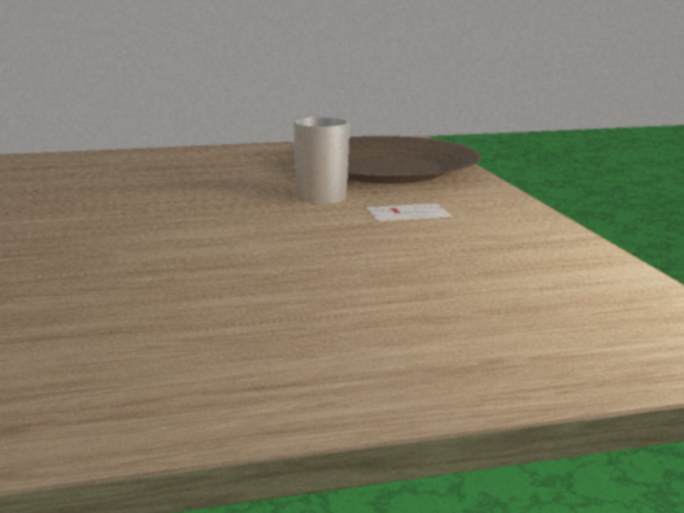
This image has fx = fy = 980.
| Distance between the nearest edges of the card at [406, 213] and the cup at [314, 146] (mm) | 42 |
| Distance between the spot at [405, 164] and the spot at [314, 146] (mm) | 236 |
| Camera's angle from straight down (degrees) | 72 |
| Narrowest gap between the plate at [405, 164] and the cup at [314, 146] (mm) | 15 |
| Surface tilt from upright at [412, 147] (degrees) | 69 |
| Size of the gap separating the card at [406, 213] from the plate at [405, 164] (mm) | 58 |
